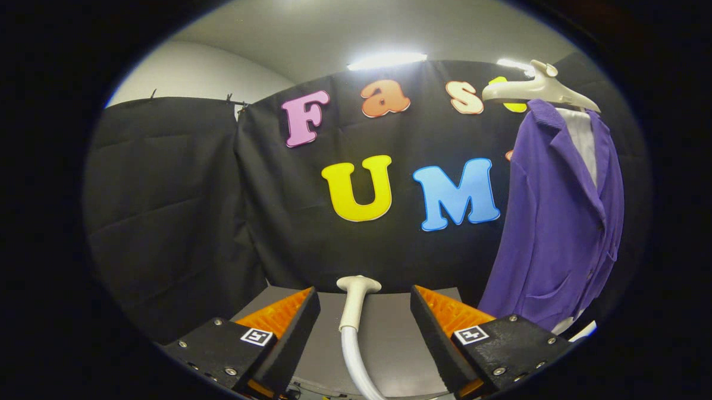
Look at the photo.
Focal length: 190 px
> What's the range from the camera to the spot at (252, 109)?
about 889 mm
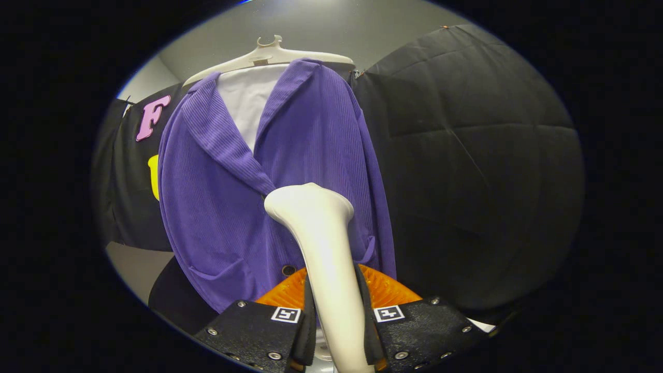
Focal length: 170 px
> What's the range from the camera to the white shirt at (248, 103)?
about 208 mm
